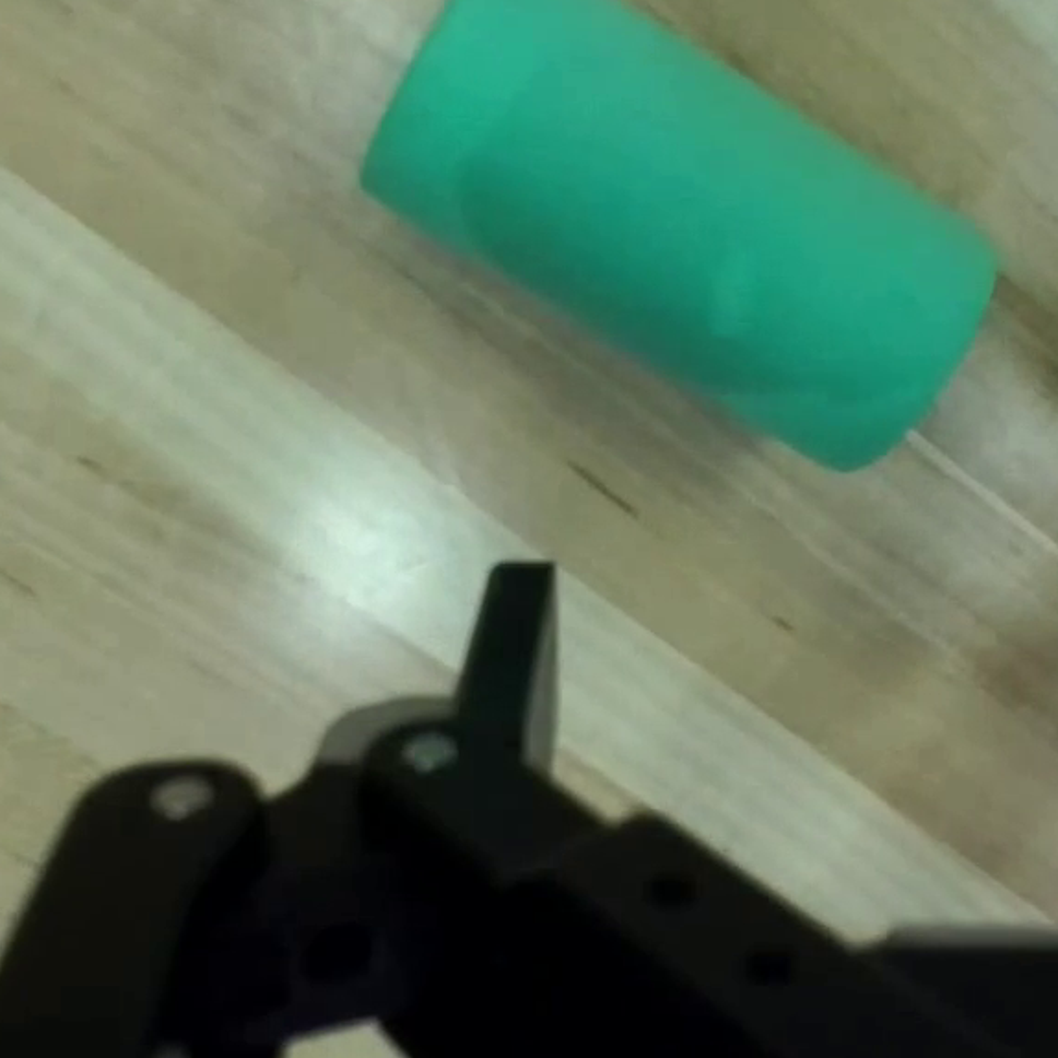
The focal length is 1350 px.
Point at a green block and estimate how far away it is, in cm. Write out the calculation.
Position in the image: (682, 201)
Edge pixels: (419, 50), (946, 386)
Span in the image = √((946 - 419)² + (386 - 50)²) = 625 px
Physical span ≈ 7.4 cm
Distance from the camera = focal length · physical span / span in the image = 1350 · 7.4 / 625 = 16.0 cm
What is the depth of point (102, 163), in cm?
19.6
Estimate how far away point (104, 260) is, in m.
0.201
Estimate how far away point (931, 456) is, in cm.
20.9
